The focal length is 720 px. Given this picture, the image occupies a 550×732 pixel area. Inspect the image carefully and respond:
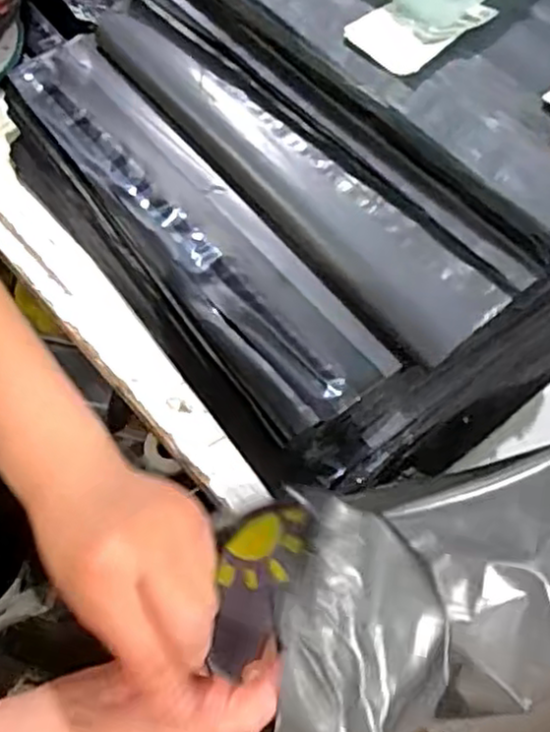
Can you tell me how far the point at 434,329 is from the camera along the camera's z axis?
0.51 metres

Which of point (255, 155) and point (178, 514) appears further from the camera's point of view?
point (255, 155)

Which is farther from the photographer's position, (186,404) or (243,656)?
(186,404)

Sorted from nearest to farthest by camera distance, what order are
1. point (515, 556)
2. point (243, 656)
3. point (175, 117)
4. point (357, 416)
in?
1. point (243, 656)
2. point (515, 556)
3. point (357, 416)
4. point (175, 117)

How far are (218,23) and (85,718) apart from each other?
0.52 metres

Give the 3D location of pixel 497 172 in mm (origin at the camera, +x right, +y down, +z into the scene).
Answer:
(162, -145, 581)

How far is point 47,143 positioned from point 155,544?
0.41m

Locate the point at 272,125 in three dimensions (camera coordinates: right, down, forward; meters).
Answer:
(-0.006, -0.183, 0.561)

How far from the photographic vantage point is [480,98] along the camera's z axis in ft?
2.04

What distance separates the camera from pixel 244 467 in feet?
1.77

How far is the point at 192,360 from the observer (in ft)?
1.76

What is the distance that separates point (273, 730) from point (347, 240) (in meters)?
0.33

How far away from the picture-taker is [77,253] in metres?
0.58

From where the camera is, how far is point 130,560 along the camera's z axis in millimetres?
289

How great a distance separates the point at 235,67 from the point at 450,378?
29.0cm

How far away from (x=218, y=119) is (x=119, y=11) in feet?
0.44

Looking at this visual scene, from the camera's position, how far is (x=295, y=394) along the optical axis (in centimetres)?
50.9

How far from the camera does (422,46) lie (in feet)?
2.11

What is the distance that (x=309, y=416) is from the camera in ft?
1.65

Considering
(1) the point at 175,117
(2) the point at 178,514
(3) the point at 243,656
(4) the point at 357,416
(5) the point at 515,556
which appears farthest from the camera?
(1) the point at 175,117

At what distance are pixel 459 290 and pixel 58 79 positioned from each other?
37.3 cm

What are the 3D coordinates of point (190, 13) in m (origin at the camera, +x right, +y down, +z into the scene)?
(-0.071, -0.285, 0.587)
